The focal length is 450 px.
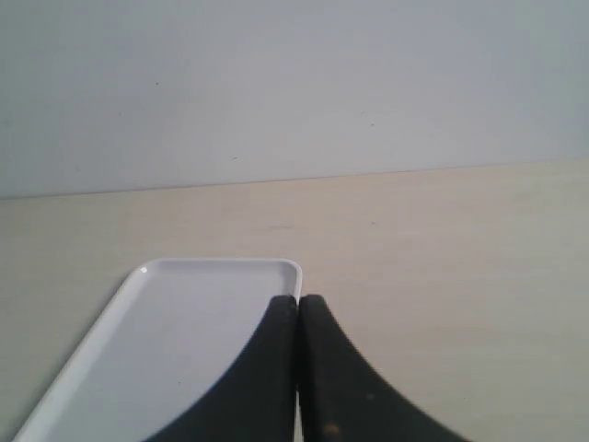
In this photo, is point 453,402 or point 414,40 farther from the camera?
point 414,40

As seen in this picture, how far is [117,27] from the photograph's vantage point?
1.919 ft

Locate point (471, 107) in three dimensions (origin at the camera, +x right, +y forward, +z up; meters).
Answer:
(0.252, 0.647, 0.135)

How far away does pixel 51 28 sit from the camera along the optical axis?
586 millimetres

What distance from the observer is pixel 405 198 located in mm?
632

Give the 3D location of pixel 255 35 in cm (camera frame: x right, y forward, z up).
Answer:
(-4.9, 59.0, 21.7)

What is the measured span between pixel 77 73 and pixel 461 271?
0.547 meters

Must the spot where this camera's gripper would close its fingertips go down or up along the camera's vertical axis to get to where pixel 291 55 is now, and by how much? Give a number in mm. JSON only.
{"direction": "up", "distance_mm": 229}

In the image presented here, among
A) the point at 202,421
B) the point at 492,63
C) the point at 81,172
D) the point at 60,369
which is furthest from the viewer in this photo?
the point at 81,172

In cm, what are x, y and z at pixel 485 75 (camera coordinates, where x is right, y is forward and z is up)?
(26.0, 62.0, 17.3)

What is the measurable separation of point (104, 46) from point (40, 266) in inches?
11.43

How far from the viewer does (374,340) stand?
1.329ft

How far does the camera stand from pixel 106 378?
0.393 metres

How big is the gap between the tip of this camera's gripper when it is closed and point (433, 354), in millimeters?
307

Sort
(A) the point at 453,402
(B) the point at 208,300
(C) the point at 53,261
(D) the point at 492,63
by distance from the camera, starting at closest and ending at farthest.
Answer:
1. (A) the point at 453,402
2. (B) the point at 208,300
3. (C) the point at 53,261
4. (D) the point at 492,63

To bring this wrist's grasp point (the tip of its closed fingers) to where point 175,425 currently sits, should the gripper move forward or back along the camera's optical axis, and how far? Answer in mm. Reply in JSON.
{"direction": "back", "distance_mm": 56}

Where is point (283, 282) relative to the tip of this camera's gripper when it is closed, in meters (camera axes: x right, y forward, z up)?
(-0.012, 0.369, -0.052)

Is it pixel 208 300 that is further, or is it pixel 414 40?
pixel 414 40

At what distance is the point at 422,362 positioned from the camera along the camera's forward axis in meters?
0.381

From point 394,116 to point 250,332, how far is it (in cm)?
38.3

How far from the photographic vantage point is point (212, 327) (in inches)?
17.23

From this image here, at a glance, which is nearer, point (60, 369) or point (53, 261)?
point (60, 369)

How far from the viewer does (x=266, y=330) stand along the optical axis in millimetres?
96

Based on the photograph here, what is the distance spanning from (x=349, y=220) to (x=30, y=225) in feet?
1.456

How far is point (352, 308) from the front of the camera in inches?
17.48

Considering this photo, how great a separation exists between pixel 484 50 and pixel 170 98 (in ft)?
1.405

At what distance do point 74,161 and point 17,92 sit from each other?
119 millimetres
